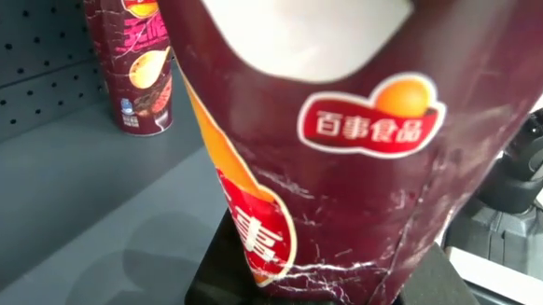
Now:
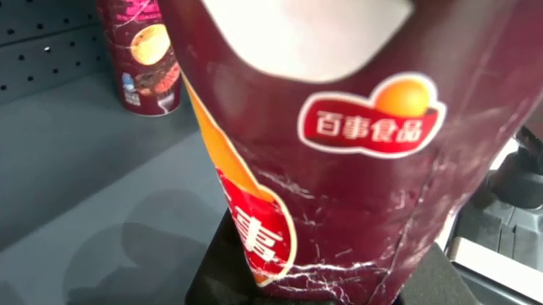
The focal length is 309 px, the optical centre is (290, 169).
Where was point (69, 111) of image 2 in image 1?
[71, 140]
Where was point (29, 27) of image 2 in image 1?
[37, 65]
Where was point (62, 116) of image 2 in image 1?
[64, 145]
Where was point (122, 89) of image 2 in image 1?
[121, 113]
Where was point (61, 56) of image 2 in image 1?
[65, 89]
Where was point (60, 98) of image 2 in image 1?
[62, 128]
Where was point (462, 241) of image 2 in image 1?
[453, 250]
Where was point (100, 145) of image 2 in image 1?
[101, 173]
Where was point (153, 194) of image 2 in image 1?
[152, 218]
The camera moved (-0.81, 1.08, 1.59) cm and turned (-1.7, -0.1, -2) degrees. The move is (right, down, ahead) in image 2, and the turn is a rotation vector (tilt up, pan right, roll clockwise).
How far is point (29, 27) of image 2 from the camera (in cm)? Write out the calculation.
Match in image 1: (37, 65)
Lens distortion: small
Without the rotation = (37, 65) rotated by (1.7, 0.1, 2) degrees = (39, 46)
Disparity in y = 46 - 27 = 19 px
Pixels from centre = 46 - 169 = -123 px
Depth = (focal length * move down - pixels from centre * move ahead) / disparity = (309 * 1.08 - (-123) * 1.59) / 19 = (333.72 - (-195.57)) / 19 = 529.29 / 19 = 27.9 cm
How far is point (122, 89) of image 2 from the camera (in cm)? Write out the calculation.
Match in image 1: (121, 113)
Lens distortion: small
Without the rotation = (121, 113) rotated by (1.7, 0.1, 2) degrees = (123, 98)
Disparity in y = 98 - 89 = 9 px, too small to triangulate
Estimated depth ~ 32.6 cm
